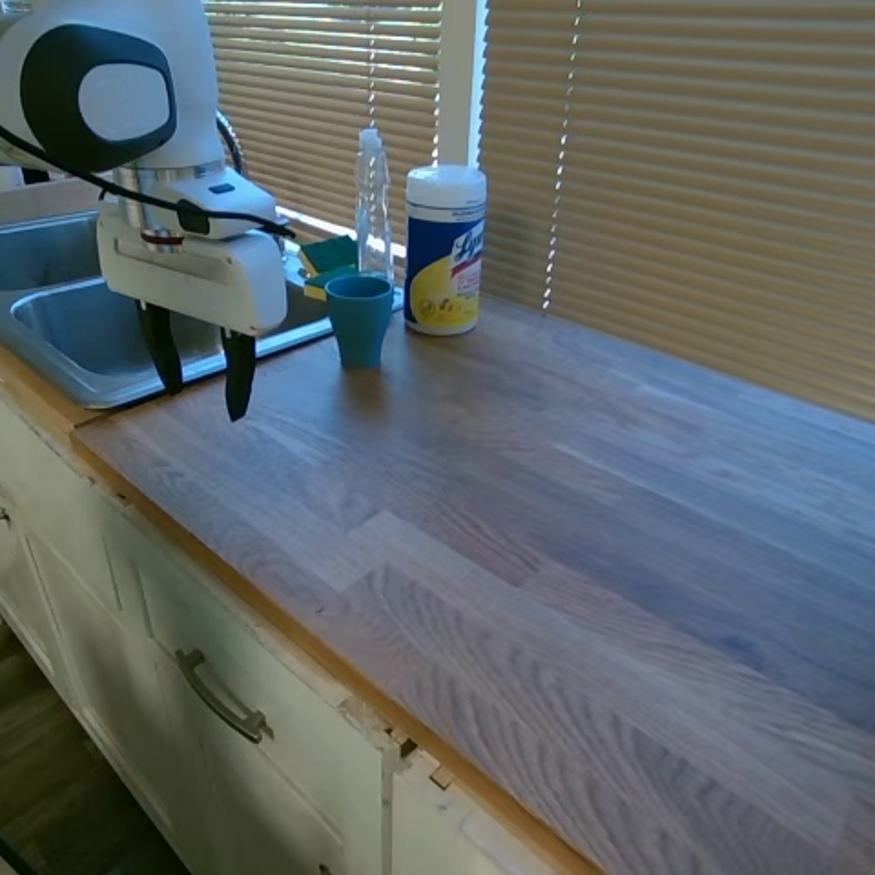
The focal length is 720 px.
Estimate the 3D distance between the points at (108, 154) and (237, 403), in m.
0.241
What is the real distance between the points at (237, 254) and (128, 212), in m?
0.099
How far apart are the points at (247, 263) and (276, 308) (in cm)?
4.6
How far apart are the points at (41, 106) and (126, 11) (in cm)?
9.4
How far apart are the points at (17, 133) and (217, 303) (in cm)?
18.1
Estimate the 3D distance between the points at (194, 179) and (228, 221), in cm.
5.0
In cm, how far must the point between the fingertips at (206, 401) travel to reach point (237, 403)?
5.3
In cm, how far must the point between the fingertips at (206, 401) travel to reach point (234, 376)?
7.4
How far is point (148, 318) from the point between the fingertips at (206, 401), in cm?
9.2
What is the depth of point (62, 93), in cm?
42.4
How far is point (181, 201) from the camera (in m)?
0.528
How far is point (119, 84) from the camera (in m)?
0.446
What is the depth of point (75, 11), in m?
0.439
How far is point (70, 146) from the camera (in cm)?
44.3
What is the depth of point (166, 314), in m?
0.658
